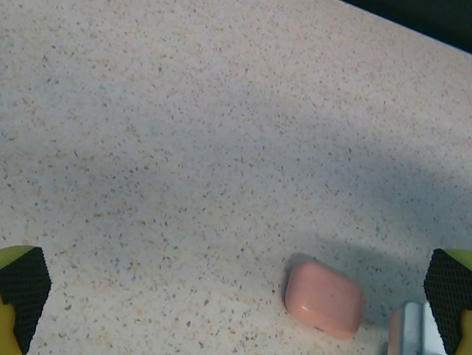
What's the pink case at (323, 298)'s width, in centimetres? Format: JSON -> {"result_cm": 6.0}
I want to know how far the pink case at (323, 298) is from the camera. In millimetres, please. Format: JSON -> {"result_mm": 287}
